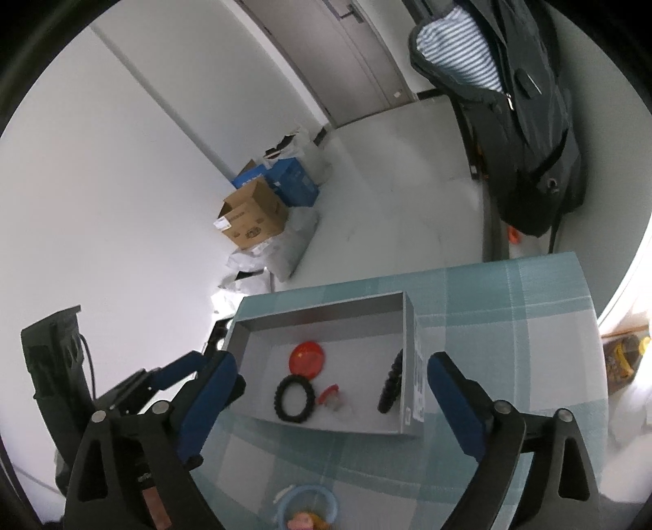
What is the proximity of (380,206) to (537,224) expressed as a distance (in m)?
0.804

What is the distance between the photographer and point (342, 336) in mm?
237

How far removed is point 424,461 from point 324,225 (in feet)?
3.683

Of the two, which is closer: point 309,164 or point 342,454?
point 342,454

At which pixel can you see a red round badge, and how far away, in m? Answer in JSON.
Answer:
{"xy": [308, 357], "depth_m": 0.248}

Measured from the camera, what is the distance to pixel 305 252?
1.128m

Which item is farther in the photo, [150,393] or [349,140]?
[349,140]

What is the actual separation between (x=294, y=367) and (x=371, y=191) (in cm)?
108.1

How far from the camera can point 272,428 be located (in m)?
0.223

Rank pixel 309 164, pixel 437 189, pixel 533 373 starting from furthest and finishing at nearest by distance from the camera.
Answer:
pixel 309 164 > pixel 437 189 > pixel 533 373

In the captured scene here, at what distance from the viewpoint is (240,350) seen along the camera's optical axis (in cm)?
24.9

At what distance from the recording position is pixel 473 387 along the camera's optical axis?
0.077 meters

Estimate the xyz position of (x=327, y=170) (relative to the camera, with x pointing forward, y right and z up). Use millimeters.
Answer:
(1500, -33, 721)

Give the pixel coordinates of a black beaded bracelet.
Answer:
(294, 398)

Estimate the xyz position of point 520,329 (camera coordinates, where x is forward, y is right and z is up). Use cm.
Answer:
(15.9, 15.1, -3.7)

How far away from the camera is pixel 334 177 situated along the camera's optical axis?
57.10 inches

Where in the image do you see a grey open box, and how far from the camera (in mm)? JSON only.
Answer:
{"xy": [322, 312], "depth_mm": 210}

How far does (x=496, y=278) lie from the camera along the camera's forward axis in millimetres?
195

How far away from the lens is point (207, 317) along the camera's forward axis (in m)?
1.047

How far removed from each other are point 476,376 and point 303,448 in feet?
0.535
